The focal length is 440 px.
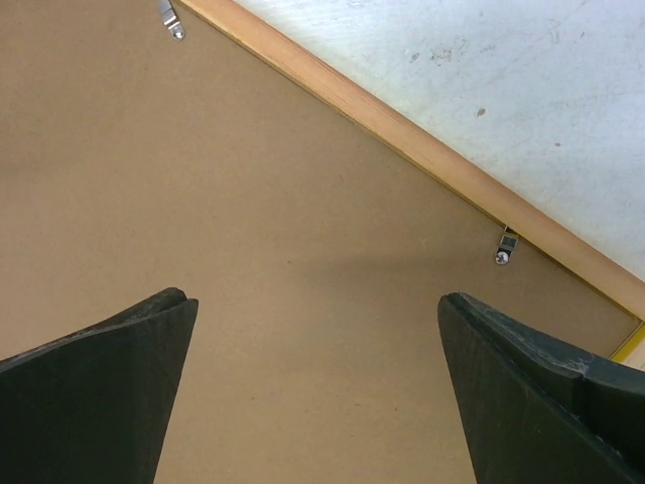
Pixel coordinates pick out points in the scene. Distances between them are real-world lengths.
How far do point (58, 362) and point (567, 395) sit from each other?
0.089m

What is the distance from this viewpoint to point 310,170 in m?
0.247

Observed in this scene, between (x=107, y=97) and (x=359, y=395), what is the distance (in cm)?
23.2

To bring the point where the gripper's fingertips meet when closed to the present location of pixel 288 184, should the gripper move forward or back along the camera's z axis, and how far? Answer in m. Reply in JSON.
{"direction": "forward", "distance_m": 0.101}

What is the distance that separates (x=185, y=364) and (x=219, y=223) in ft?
0.309

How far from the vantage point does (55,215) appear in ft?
0.896

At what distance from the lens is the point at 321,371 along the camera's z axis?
0.264 m

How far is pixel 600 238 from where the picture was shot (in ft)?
0.747

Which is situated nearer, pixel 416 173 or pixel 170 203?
pixel 416 173

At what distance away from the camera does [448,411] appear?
0.252m

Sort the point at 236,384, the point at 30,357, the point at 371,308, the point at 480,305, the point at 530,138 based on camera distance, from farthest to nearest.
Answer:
the point at 236,384 > the point at 371,308 > the point at 530,138 > the point at 480,305 > the point at 30,357

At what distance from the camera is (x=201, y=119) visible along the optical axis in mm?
252

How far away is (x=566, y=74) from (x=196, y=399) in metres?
0.284

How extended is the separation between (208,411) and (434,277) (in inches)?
6.59

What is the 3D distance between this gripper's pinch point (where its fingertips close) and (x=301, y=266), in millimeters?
108

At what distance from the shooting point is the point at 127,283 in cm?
27.2

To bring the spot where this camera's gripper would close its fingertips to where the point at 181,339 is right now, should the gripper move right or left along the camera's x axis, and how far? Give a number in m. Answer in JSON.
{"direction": "left", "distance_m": 0.041}

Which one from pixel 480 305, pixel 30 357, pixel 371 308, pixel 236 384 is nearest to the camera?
pixel 30 357

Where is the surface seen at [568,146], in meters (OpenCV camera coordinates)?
(0.127, -0.049, 0.224)

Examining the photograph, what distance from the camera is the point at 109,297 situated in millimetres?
275

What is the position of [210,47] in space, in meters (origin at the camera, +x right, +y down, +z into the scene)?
(-0.063, -0.109, 0.245)

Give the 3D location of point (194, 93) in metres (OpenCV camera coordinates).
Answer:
(-0.074, -0.085, 0.250)

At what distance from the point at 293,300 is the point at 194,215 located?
7.9cm

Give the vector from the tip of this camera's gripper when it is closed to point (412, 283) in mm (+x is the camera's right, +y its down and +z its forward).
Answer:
(54, 6, 97)

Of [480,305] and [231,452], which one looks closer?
[480,305]

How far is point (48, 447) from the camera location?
0.071m
